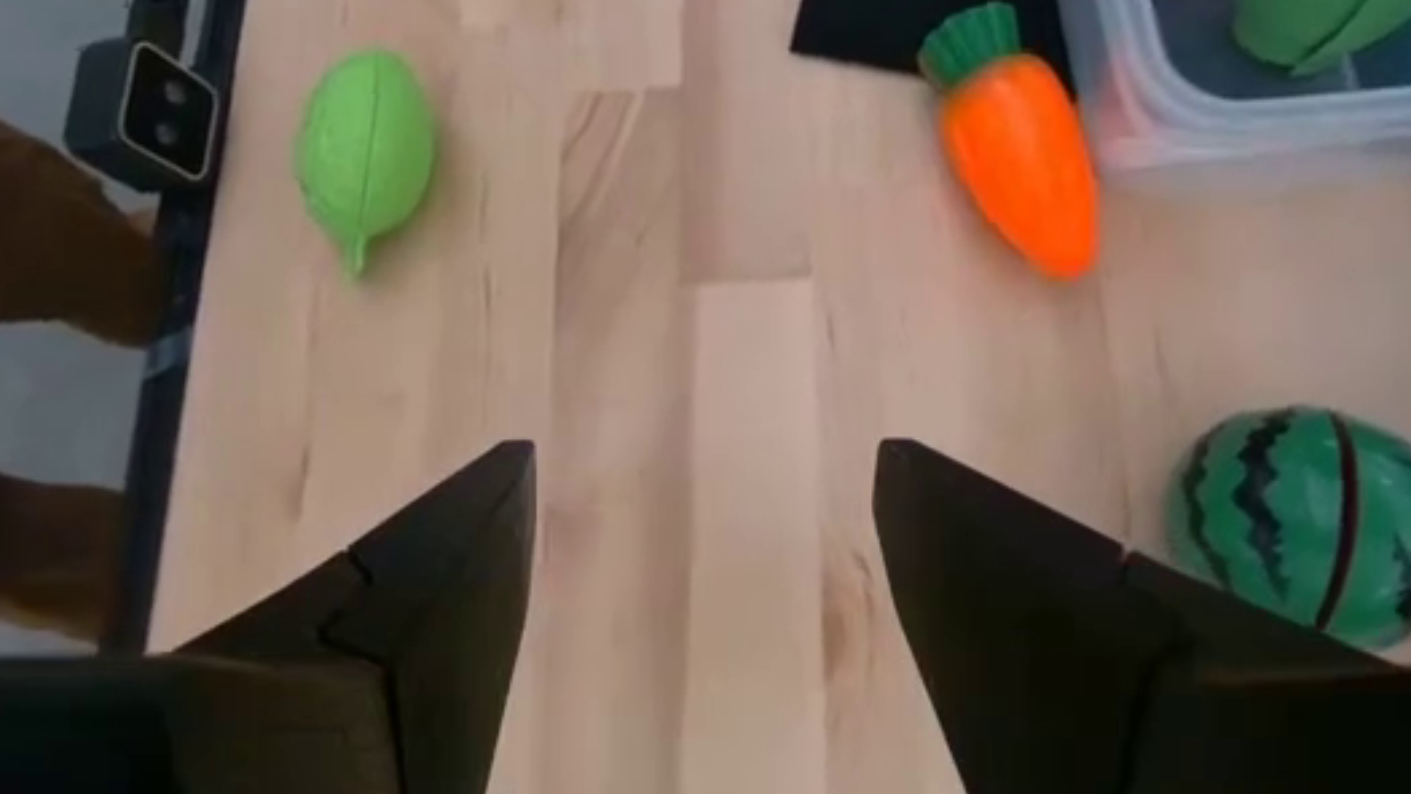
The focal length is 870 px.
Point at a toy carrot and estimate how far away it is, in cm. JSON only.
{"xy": [1015, 146], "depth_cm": 26.1}
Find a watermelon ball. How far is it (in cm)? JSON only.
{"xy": [1315, 508], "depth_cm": 20.0}
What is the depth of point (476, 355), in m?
0.31
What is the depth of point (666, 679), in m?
0.27
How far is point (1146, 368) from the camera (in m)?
0.27
